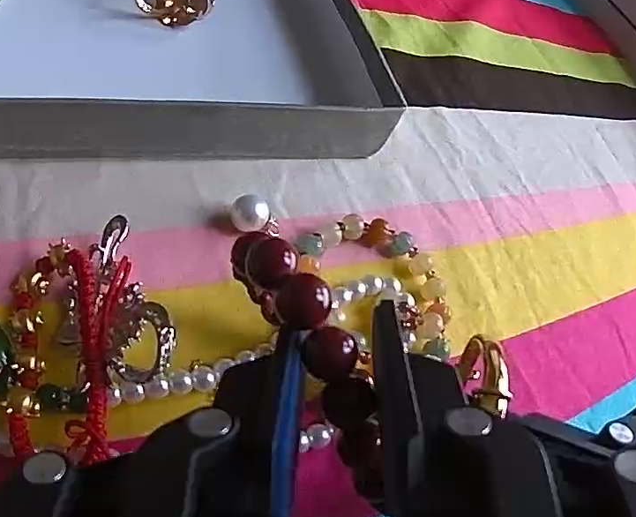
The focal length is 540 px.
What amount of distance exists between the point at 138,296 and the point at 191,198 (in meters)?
0.053

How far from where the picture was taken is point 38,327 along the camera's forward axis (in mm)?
145

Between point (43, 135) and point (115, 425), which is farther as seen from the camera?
point (43, 135)

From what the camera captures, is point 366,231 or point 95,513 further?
point 366,231

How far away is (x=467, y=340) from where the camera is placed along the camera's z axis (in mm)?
205

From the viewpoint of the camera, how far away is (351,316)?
0.190 meters

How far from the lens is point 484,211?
24.9cm

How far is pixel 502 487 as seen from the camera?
0.066 meters

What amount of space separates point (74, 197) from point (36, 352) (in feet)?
0.199

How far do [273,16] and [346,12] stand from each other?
0.043 m

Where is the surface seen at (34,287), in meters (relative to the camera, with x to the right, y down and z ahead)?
(-0.087, 0.011, 0.151)

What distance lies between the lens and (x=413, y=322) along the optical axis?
19.1 cm

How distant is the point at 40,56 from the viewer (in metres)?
0.198

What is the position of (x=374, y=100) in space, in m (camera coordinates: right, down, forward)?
(0.025, -0.069, 0.230)

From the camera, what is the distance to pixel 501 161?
276 millimetres

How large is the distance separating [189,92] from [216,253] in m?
0.078

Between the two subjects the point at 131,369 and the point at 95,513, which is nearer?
the point at 95,513
